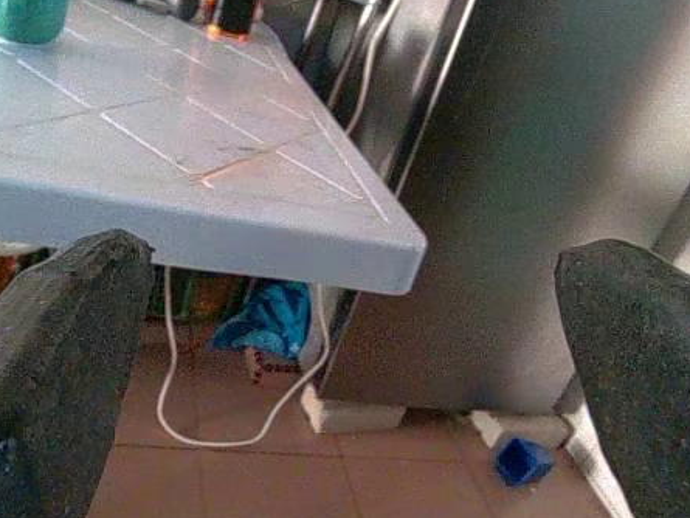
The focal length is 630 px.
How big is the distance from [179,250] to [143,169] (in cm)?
6.0

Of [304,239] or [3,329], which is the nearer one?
[3,329]

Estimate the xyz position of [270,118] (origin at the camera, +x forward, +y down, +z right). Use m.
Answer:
(0.571, -0.131, -0.070)

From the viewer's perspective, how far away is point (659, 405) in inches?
3.16

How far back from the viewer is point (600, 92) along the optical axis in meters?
1.019

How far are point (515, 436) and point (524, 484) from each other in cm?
9.4

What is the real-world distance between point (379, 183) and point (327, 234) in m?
0.130

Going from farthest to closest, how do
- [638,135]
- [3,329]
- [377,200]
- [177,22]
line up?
[638,135], [177,22], [377,200], [3,329]

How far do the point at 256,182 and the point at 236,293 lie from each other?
1.007 metres

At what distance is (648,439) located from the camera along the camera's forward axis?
0.272 feet

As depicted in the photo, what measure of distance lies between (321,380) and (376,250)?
83.7 centimetres

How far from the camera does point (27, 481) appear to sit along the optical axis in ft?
0.202

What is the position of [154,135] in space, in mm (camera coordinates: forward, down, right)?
(447, -91, -142)

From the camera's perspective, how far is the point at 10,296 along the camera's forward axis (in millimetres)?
74

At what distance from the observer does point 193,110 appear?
1.706ft

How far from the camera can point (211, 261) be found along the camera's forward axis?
391mm

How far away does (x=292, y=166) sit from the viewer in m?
0.486

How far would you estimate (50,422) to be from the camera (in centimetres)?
6.6

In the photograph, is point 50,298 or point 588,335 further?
point 588,335

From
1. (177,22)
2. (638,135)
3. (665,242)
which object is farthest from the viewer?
(665,242)

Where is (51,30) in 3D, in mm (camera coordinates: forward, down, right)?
(512, -199, -256)

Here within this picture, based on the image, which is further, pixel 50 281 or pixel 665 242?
pixel 665 242
